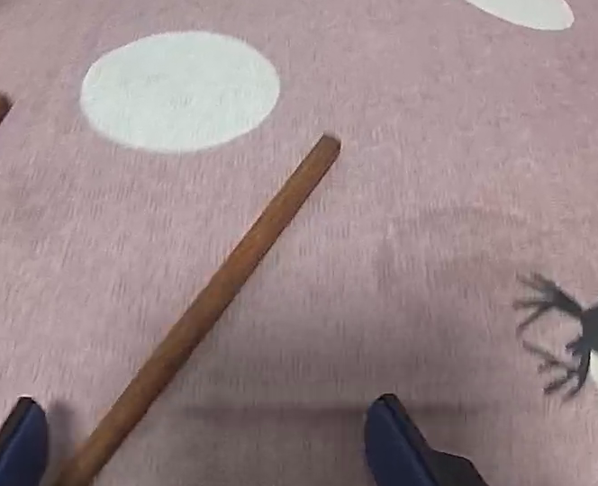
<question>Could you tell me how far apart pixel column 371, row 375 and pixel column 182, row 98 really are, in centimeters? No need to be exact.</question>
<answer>roughly 11 cm</answer>
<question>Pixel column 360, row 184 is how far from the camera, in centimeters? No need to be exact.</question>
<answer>roughly 17 cm</answer>
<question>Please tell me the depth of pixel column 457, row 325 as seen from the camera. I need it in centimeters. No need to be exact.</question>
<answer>roughly 14 cm</answer>
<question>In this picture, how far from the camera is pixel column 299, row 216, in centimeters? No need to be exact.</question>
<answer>roughly 16 cm</answer>
